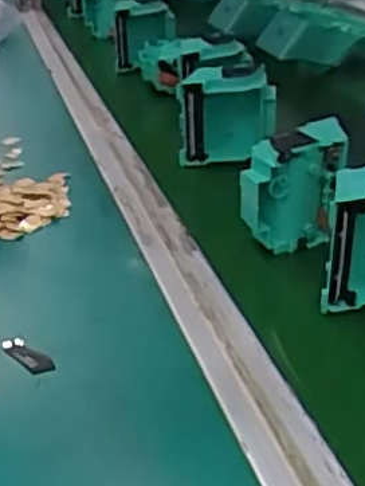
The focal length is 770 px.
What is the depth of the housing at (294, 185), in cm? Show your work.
Endpoints: (296, 127), (295, 251)
True size ≈ 8.1 cm
Size in pixels = √((296 - 295)² + (251 - 127)²) = 124 px
Distance = focal length × true size / size in pixels = 770 × 8.1 / 124 = 50.3 cm
